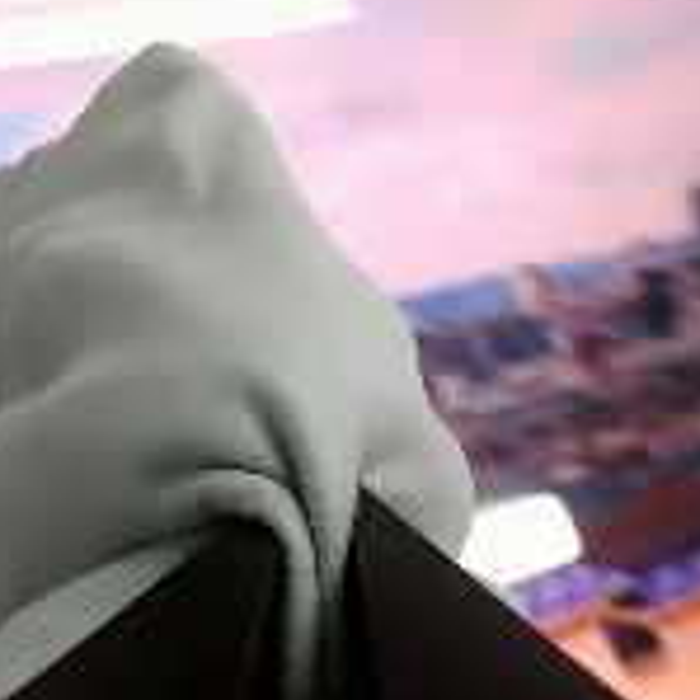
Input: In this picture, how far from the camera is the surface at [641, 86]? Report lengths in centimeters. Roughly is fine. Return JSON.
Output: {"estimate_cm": 81}
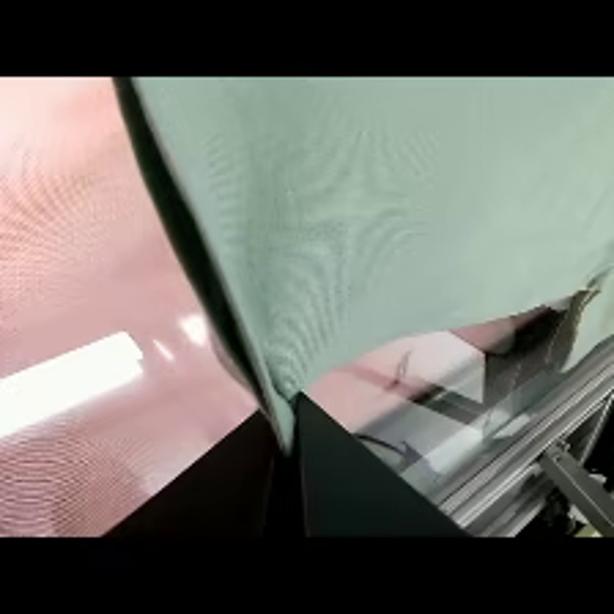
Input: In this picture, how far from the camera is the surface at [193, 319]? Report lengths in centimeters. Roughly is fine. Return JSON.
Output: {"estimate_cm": 27}
